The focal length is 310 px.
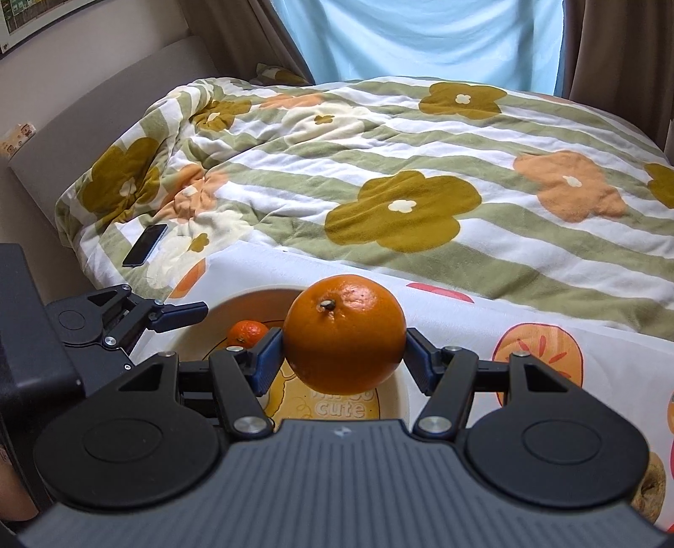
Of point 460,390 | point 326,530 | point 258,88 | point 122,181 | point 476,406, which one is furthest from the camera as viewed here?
point 258,88

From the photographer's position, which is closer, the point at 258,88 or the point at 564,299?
the point at 564,299

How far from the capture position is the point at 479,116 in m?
0.765

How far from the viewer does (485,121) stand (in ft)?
2.448

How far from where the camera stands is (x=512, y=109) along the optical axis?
75.4 centimetres

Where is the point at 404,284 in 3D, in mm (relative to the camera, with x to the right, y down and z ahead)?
(58, 22, 283)

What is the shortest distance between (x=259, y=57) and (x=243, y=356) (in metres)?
1.670

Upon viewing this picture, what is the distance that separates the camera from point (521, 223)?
0.502 meters

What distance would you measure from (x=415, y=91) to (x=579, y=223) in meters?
0.691

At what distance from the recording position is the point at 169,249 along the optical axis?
25.90 inches

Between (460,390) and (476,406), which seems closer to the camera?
(460,390)

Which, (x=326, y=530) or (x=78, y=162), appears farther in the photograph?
(x=78, y=162)

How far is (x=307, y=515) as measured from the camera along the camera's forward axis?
1.37 inches

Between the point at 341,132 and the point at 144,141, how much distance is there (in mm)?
575

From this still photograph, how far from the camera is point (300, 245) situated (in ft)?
1.966

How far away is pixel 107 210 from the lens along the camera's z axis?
726mm

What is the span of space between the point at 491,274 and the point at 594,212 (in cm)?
31.6

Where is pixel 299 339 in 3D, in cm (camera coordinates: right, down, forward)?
(-1.6, 3.1, 11.9)

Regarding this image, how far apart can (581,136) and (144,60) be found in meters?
1.596

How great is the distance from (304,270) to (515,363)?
244 millimetres

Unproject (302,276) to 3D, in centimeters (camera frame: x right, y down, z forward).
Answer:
(-3.6, 1.6, 29.9)

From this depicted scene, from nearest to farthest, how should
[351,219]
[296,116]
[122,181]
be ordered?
[351,219] < [122,181] < [296,116]

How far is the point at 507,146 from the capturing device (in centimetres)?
66.0
